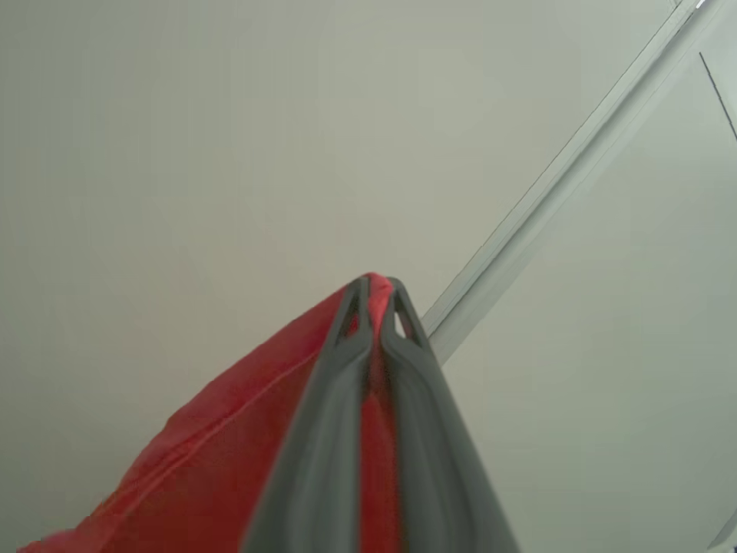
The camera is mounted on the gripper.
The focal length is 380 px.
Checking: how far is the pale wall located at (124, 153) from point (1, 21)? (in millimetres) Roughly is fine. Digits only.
120

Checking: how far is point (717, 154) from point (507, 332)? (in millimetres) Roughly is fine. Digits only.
438

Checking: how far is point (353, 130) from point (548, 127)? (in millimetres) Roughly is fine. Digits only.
259

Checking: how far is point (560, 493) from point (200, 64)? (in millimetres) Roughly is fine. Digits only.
726

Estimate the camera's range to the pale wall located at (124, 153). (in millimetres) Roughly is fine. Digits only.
308

